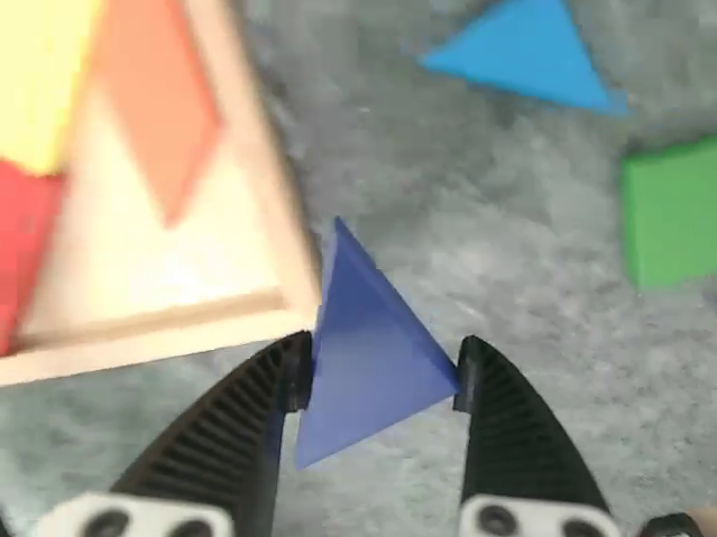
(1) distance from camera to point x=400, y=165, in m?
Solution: 0.141 m
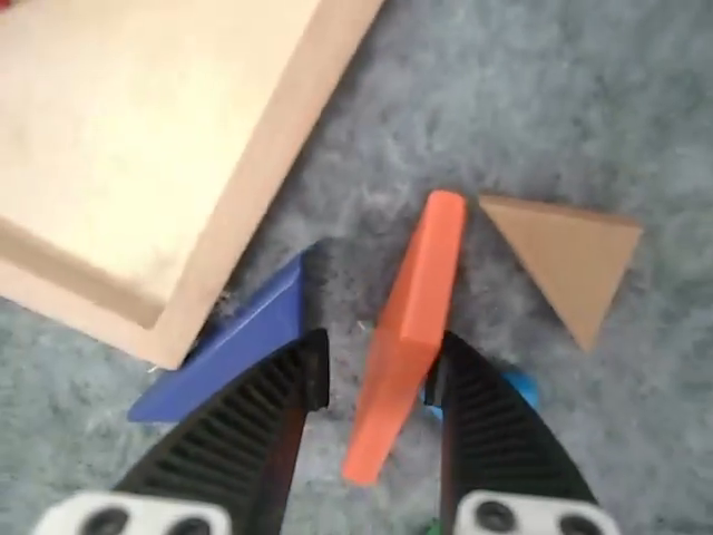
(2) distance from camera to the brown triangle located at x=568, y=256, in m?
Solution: 0.112 m
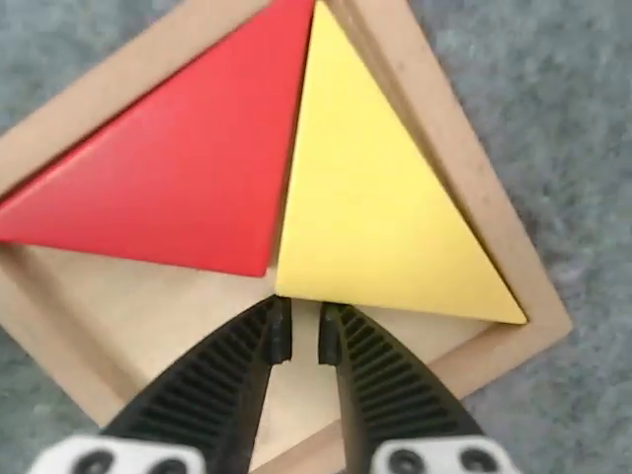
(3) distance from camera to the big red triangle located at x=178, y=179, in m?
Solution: 0.102 m
